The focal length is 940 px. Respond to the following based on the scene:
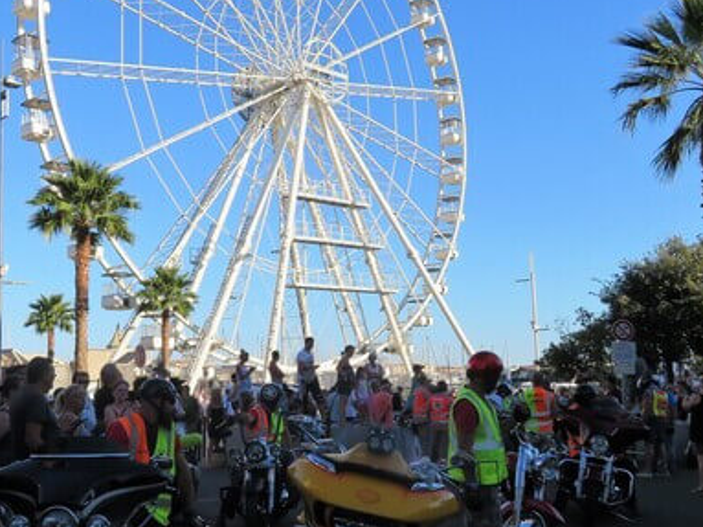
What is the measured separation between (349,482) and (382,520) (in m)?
0.26

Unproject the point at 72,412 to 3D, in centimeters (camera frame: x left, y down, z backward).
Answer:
(244, 131, -806)

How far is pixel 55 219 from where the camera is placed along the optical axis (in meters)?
28.3

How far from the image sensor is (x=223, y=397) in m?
18.2

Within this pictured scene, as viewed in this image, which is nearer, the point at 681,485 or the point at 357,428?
the point at 357,428

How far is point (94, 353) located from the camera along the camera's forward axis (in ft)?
141

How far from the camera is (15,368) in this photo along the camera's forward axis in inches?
333

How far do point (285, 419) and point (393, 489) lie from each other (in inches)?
217

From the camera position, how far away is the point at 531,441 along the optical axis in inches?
370

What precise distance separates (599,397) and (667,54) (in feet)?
32.5

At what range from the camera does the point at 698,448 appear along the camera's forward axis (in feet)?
40.4

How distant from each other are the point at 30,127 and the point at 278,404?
57.0 feet

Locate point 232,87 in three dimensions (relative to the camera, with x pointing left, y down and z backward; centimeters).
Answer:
(376, -554, -2947)

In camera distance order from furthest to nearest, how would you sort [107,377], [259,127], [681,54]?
[259,127], [681,54], [107,377]

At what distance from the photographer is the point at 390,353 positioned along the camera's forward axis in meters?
41.1

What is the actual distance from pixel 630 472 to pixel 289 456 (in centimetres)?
371

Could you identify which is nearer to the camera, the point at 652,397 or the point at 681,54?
the point at 652,397

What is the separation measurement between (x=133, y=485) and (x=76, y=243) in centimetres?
2493

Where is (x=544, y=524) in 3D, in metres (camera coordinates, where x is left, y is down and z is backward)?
(-1.48, 2.02, -7.46)

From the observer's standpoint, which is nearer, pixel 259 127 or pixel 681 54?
pixel 681 54

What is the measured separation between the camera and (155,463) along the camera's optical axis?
5.53m

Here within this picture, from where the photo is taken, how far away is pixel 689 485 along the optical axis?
1339 centimetres

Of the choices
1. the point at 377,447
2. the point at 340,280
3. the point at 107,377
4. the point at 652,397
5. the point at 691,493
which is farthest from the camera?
the point at 340,280
